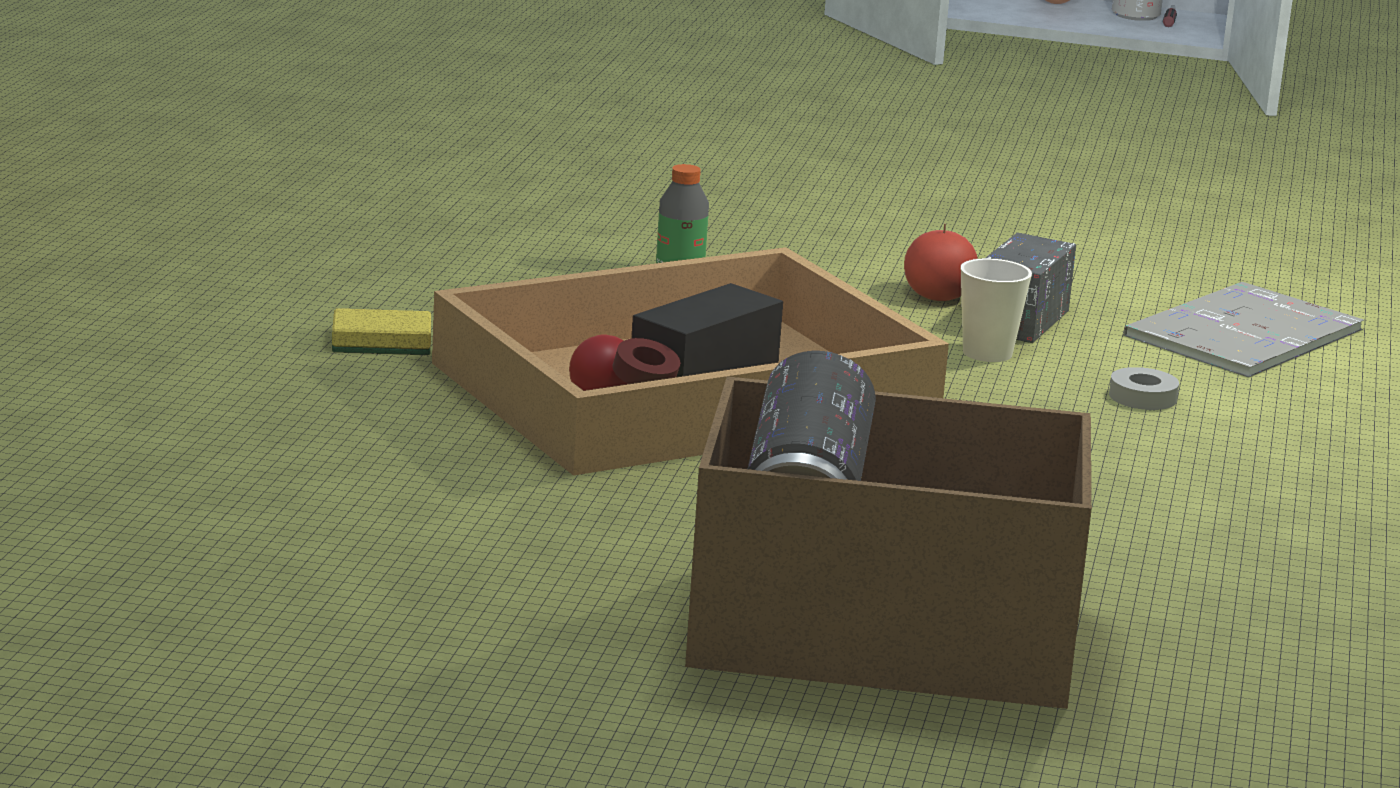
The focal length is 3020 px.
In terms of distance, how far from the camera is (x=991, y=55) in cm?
419.7

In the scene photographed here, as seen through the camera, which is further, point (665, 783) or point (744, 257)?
point (744, 257)

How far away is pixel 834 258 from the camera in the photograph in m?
3.330

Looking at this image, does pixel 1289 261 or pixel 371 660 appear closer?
pixel 371 660

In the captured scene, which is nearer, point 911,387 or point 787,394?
point 787,394

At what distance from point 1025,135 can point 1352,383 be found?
870 millimetres

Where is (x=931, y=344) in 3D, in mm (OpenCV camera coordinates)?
(220, -47, 2874)

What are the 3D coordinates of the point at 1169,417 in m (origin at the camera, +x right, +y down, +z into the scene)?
(0.458, 0.023, 2.942)

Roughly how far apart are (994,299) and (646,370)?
0.421 metres

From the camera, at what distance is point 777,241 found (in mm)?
3373

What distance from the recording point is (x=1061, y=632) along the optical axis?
2.322 m

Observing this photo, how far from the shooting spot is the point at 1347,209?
3624 millimetres

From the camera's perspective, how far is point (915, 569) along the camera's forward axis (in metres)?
2.317

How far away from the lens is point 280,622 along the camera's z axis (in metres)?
2.398

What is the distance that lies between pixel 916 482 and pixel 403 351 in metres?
0.673

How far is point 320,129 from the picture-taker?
3663mm

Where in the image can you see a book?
(1244,328)

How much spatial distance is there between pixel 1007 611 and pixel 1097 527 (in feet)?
1.246

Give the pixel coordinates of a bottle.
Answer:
(682, 217)
